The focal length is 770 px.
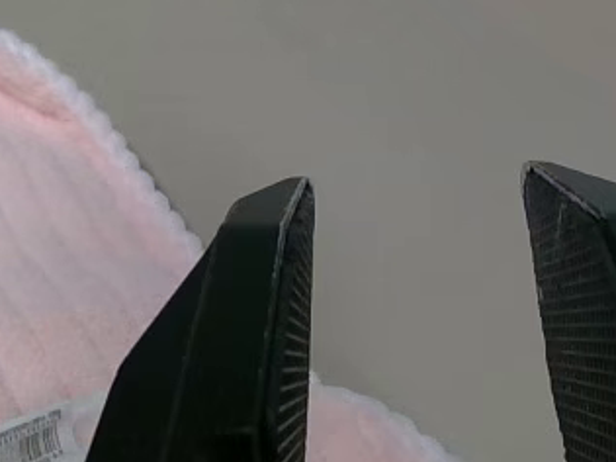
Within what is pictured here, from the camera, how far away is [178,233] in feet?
0.897

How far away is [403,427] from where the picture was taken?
0.231 metres

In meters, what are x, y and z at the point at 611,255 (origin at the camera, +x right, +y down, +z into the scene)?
(0.028, 0.002, 0.070)

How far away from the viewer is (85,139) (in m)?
0.295

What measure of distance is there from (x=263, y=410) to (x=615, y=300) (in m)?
0.033

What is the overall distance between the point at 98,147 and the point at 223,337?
9.50 inches

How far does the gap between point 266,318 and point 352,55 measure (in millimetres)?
354

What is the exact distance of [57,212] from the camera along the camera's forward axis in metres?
0.266

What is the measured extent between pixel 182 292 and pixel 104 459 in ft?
0.054

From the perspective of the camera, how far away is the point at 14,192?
267mm

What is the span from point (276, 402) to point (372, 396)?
18.6 centimetres

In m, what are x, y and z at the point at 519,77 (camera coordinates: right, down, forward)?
(0.124, -0.090, 0.442)

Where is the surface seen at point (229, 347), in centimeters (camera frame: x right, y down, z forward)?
(-0.6, 1.0, 6.6)

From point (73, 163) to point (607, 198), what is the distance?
23.8 cm

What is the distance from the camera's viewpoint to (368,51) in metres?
0.416

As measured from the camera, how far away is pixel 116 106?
32.1 cm

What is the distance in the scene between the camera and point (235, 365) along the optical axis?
65mm

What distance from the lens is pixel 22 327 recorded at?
0.227 meters
